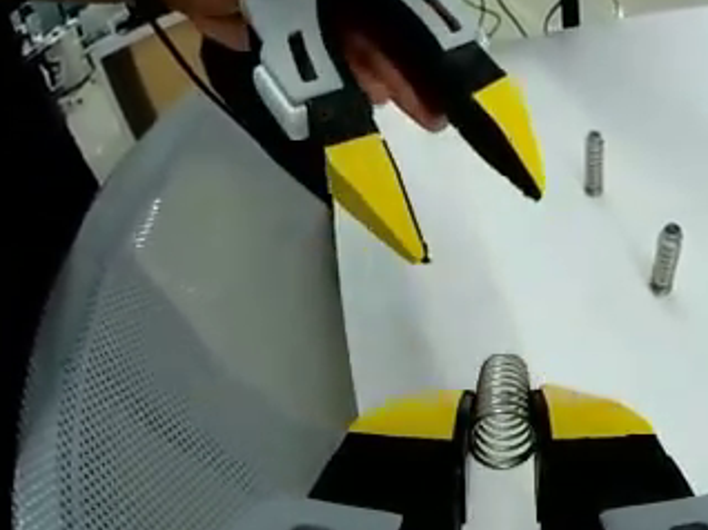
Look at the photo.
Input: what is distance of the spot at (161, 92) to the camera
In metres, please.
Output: The spot at (161, 92) has a depth from the camera of 2.207 metres.
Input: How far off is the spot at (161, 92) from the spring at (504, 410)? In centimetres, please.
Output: The Euclidean distance from the spring at (504, 410) to the spot at (161, 92) measures 250.9 centimetres.
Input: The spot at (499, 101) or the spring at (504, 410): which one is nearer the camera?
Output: Between the spot at (499, 101) and the spring at (504, 410), the one more in the foreground is the spring at (504, 410).
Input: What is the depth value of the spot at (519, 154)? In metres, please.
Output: From the lens, the spot at (519, 154) is about 0.162 metres away.
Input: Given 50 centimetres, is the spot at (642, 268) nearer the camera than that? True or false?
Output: True.
